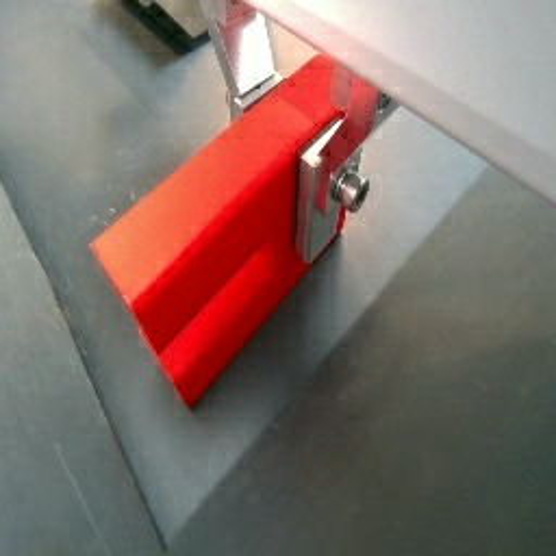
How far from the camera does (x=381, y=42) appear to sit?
0.225 ft

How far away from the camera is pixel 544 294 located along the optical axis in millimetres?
152

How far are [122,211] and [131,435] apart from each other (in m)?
0.098

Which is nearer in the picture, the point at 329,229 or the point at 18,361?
the point at 18,361

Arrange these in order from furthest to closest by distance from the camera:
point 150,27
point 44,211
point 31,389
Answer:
point 150,27
point 44,211
point 31,389

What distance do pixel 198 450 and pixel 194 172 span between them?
0.079m

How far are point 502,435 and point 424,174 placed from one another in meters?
0.109

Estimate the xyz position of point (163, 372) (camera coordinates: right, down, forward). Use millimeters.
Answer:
(-47, 31, 147)

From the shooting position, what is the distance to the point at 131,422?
138 millimetres

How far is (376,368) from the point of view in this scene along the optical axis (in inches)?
5.58

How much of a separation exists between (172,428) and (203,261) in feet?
0.194

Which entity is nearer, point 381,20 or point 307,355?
point 381,20

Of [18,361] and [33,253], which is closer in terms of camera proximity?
[18,361]

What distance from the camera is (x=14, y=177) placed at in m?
0.209

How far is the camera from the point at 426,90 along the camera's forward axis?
65mm

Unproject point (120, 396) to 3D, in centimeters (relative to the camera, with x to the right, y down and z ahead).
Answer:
(-6.4, 3.8, 14.4)

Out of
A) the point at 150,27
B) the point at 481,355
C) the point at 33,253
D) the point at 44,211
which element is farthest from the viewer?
the point at 150,27

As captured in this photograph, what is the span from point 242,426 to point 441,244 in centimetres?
11.6

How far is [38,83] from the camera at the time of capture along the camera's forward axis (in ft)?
0.834

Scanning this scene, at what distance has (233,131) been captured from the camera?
0.128 meters

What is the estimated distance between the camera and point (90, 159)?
212mm

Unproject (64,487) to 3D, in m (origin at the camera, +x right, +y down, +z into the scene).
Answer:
(-0.066, 0.050, 0.106)

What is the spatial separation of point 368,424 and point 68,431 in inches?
4.34
